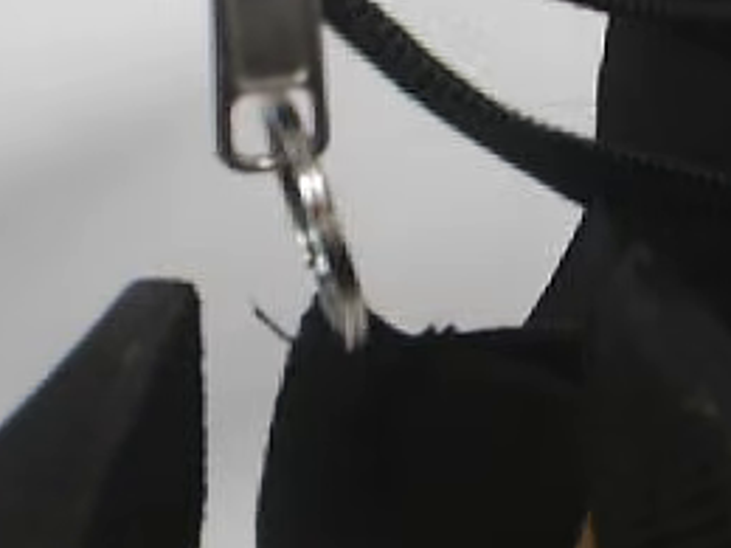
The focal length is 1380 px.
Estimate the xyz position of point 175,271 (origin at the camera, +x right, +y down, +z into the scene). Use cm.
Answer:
(-4.6, -0.1, 34.2)

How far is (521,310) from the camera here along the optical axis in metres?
0.33

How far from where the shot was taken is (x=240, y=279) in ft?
1.11

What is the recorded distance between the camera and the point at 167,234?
0.35 m

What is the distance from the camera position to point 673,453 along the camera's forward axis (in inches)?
3.75

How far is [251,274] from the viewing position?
33.9 centimetres

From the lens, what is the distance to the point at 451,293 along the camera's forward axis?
337mm

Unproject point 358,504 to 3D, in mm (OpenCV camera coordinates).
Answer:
(-1, 25, 154)

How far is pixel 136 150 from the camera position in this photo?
1.180 feet

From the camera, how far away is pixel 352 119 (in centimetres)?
36.2

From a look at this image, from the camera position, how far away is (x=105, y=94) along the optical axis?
0.37 m
